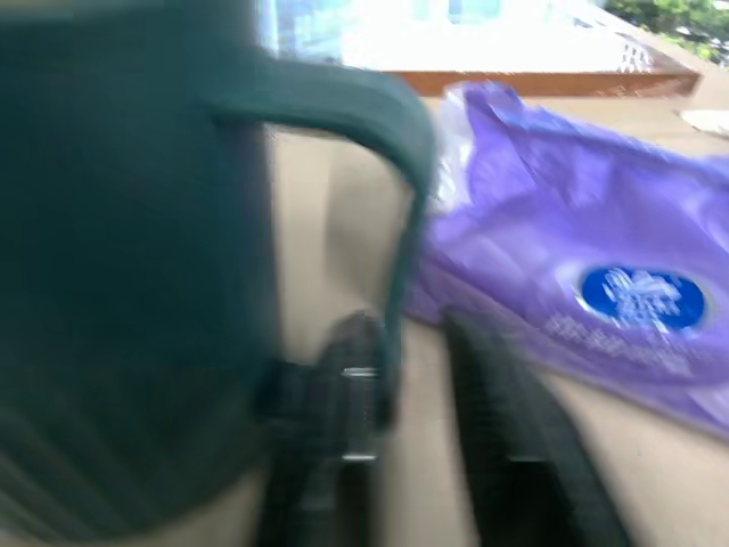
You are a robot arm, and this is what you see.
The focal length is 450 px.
Of the pair point x=532, y=160 and point x=690, y=258, the one farther out is point x=532, y=160.
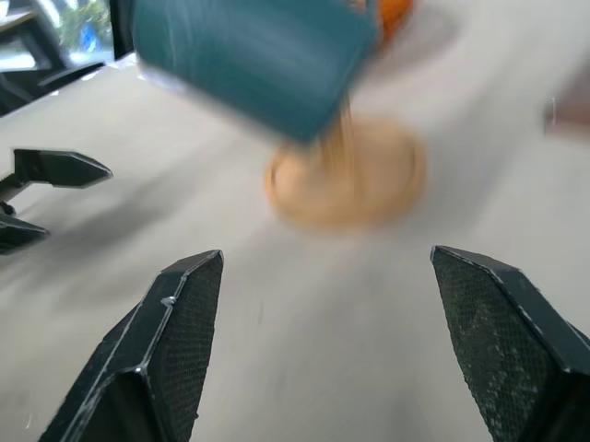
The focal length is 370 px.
Of the pair point x=132, y=200 and point x=405, y=150, the one farther out is point x=132, y=200.
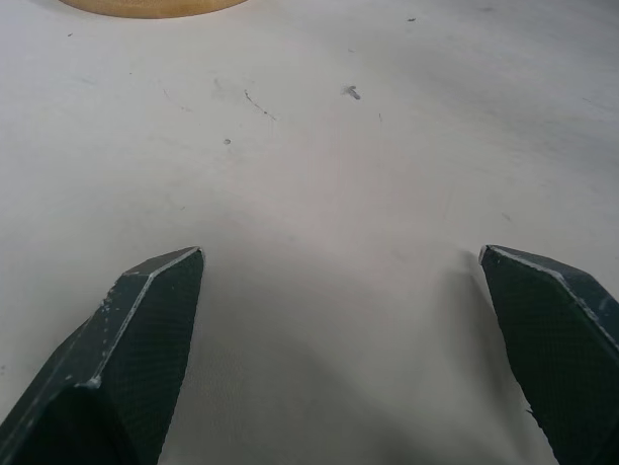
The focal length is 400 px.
Of the pair point x=101, y=386 and point x=362, y=74, the one farther out is point x=362, y=74.
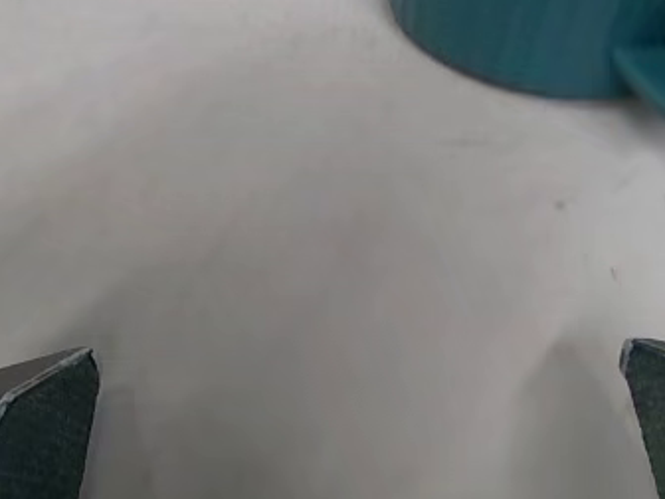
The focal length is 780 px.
Of the pair point x=331, y=377 and point x=293, y=145, the one farther out is point x=293, y=145.
